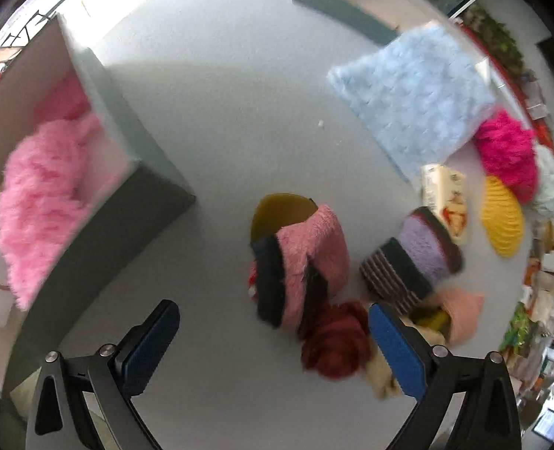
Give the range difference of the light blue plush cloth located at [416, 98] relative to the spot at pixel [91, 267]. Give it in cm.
8.8 cm

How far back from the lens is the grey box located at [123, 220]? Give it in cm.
8.1 cm

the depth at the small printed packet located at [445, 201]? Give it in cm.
16.2 cm

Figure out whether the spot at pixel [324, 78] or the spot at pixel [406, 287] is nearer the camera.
the spot at pixel [406, 287]

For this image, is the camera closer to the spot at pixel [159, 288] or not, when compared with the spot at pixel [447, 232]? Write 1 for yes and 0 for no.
0

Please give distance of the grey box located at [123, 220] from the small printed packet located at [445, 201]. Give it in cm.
23.0 cm

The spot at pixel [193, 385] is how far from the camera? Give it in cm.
14.9 cm

